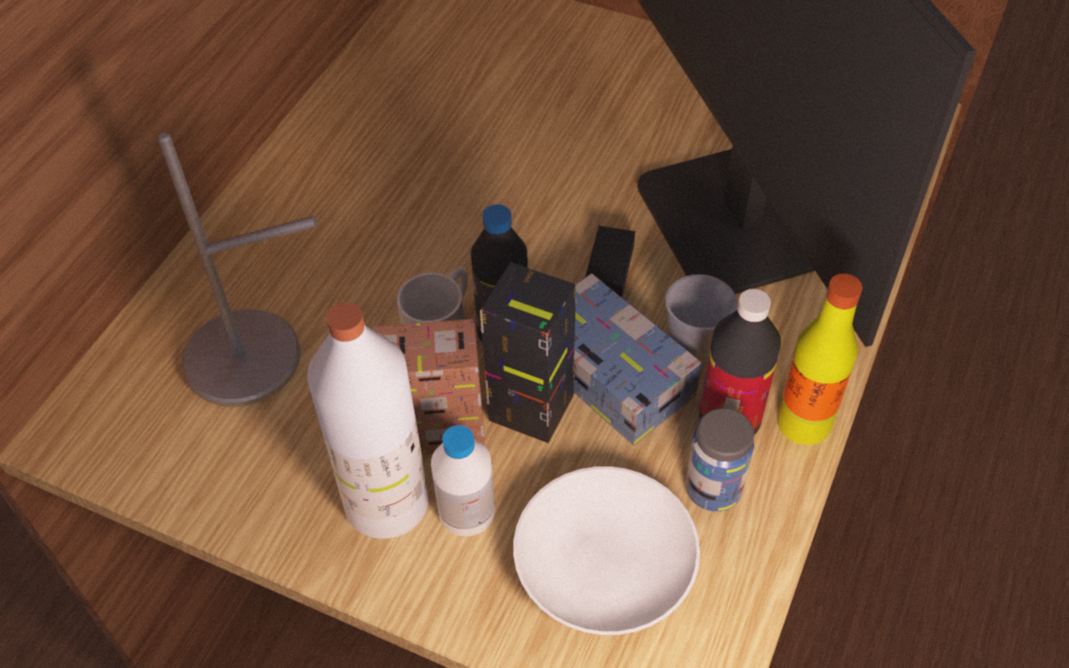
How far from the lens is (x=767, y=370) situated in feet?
3.867

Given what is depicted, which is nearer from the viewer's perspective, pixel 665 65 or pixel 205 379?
pixel 205 379

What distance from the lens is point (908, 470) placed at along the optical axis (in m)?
2.121

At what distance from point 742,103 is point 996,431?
44.75 inches

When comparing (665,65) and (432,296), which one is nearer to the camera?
(432,296)

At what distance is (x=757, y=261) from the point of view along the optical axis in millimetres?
1417

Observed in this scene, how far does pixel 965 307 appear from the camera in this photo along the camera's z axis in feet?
7.698

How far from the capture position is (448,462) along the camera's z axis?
112.5 centimetres

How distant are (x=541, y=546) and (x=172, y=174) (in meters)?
0.508

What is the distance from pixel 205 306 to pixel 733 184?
0.650 metres

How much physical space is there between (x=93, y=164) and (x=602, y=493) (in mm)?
645

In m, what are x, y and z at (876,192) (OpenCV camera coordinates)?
(0.316, -0.131, 1.090)

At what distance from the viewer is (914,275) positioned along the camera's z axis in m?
2.398

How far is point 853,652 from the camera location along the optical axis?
1915 mm

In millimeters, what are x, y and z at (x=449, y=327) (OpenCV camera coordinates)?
(-85, -6, 1183)

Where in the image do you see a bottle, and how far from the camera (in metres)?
(821, 366), 1.161 metres

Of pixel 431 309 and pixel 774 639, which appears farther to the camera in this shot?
pixel 431 309

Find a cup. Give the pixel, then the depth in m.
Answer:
[697, 311], 1.346 m

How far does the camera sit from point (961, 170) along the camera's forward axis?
2579mm
